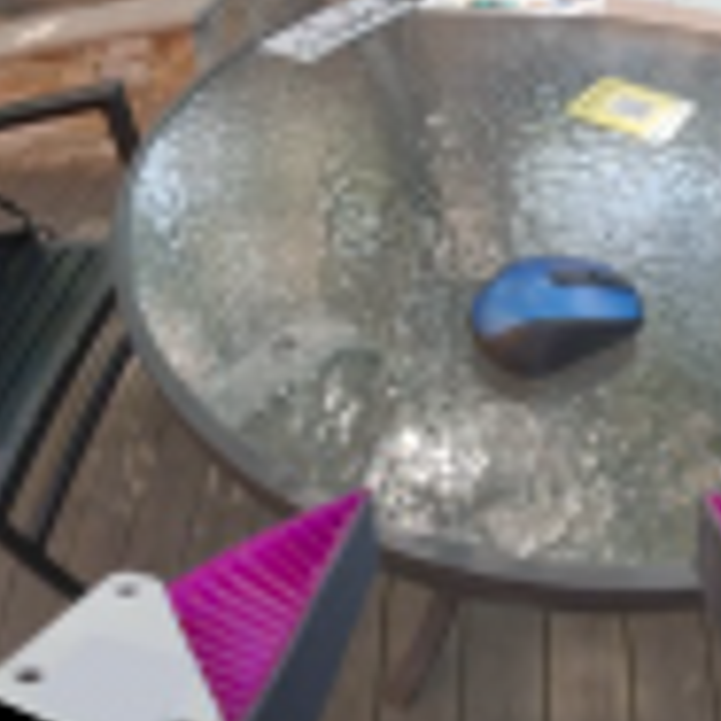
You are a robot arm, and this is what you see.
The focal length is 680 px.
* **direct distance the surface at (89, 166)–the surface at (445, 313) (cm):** 208.3
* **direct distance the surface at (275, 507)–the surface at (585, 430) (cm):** 15.5
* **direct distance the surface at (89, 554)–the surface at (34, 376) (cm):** 44.8
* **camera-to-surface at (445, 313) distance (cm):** 37.6
